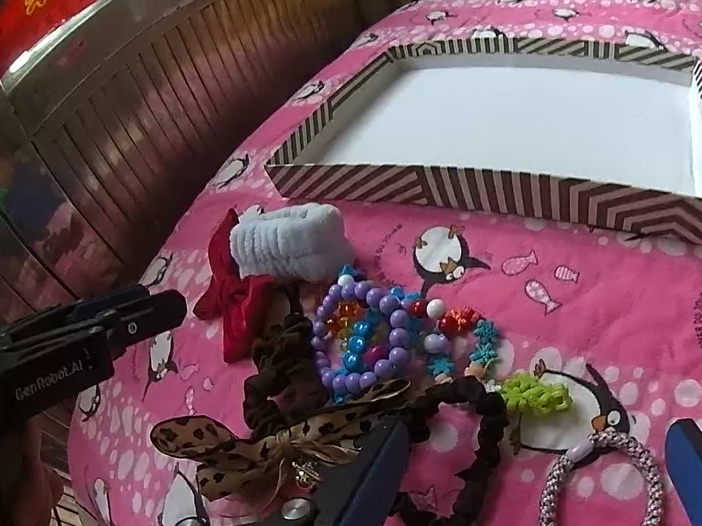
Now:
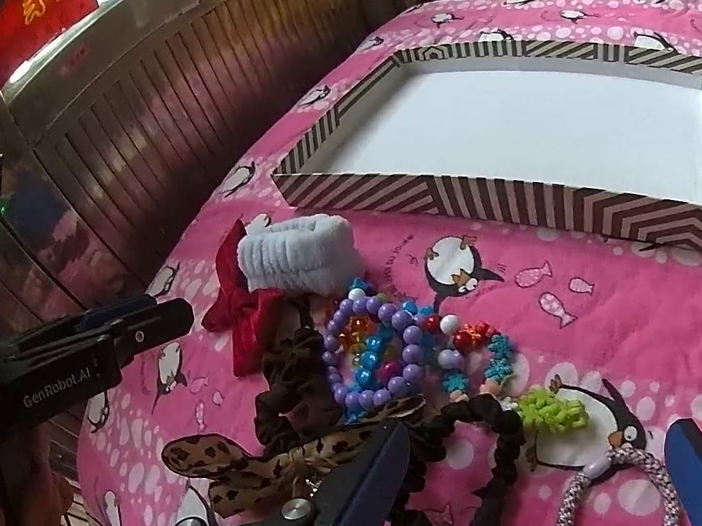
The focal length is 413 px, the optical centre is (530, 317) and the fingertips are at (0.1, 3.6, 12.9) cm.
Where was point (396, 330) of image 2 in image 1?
[384, 314]
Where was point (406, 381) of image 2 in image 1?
[391, 363]
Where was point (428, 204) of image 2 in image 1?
[417, 194]
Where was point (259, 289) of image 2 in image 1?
[250, 275]
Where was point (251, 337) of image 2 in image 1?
[241, 323]
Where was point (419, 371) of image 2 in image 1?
[405, 354]
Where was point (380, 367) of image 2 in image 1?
[367, 351]
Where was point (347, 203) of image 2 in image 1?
[338, 193]
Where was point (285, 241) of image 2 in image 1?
[276, 229]
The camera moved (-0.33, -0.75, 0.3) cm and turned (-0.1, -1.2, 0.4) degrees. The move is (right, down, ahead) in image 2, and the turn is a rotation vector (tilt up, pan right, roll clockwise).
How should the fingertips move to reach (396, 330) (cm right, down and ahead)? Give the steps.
Same point in image 1: (384, 314)
Lens distortion: small
Without the rotation = (384, 314) rotated by (0.1, 1.2, -0.4) degrees = (394, 314)
Disparity in y = 314 - 330 = -16 px
Pixels from centre = 314 - 317 = -3 px
Depth = (focal length × move down - pixels from centre × move ahead) / disparity = (413 × (-0.75) - (-3) × 0.3) / (-16) = (-309.75 - (-0.9)) / (-16) = -308.85 / (-16) = 19.3 cm
Right of the camera ≈ -6.5 cm
Down from the camera ≈ 0.6 cm
From the fingertips = (right, down, depth) - fingertips = (-6.5, 0.6, 19.3) - (0.1, 3.6, 12.9) = (-6.6, -3.0, 6.4) cm
Between the fingers? no
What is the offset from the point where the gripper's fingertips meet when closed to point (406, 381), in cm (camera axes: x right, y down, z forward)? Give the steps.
Same point in image 1: (391, 363)
Lens distortion: small
Without the rotation = (391, 363) rotated by (0.1, 1.2, -0.4) degrees = (401, 363)
Disparity in y = 363 - 381 = -18 px
Pixels from centre = 363 - 317 = 46 px
Depth = (focal length × move down - pixels from centre × move ahead) / disparity = (413 × (-0.75) - 46 × 0.3) / (-18) = (-309.75 - 13.8) / (-18) = -323.55 / (-18) = 18.0 cm
Right of the camera ≈ -5.6 cm
Down from the camera ≈ 2.9 cm
From the fingertips = (right, down, depth) - fingertips = (-5.6, 2.9, 18.0) - (0.1, 3.6, 12.9) = (-5.7, -0.7, 5.1) cm
Between the fingers? no
